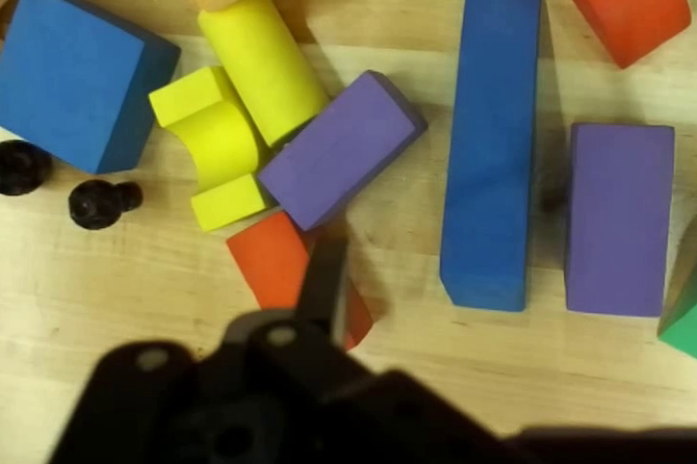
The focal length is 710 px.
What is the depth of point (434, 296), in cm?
37.4
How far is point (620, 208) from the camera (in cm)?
27.5
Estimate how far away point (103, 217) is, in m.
0.363
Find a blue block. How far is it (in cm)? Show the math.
Pixel: (497, 66)
Edges: (451, 143), (533, 147)
Span in the image = sqrt((533 - 451)^2 + (147 - 143)^2) = 82 px
Physical span ≈ 3.7 cm
Depth = focal length * physical span / span in the image = 710 * 3.7 / 82 = 32.0 cm
